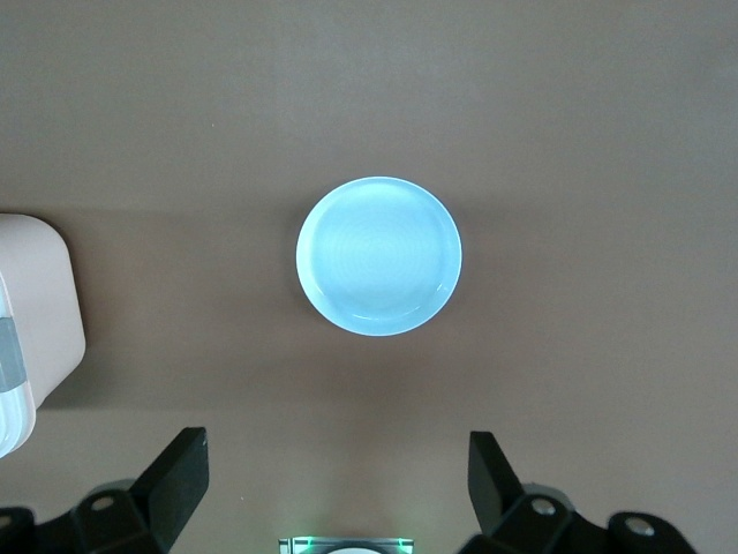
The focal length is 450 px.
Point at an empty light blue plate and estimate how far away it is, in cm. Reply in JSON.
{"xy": [378, 255], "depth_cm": 51.3}
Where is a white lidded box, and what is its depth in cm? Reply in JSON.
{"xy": [28, 322], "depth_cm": 40.9}
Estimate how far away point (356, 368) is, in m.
0.562
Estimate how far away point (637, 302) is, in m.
0.541
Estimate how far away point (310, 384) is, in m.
0.569
